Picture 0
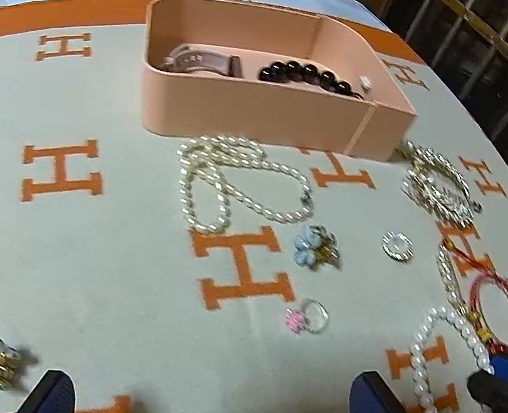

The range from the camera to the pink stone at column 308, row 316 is 7 in.
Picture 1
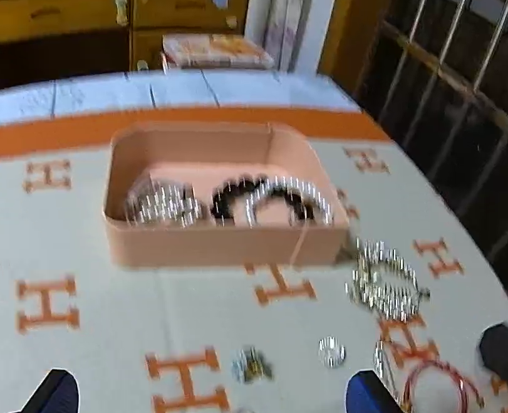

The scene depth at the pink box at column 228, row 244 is 11 in.
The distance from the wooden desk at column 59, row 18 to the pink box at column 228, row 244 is 40 in.
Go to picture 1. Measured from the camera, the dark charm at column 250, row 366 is 9 in away.
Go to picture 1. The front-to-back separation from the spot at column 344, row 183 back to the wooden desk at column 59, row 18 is 20 in.
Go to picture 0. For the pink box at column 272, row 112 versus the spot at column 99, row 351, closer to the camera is the spot at column 99, row 351.
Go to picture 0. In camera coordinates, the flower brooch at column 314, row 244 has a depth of 8 in.
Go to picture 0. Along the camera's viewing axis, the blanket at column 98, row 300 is 6 in out.
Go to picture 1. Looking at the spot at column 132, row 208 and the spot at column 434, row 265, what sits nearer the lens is the spot at column 132, row 208.
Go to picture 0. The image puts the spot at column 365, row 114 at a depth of 9 in.
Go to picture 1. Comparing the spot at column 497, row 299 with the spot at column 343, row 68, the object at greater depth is the spot at column 343, row 68.
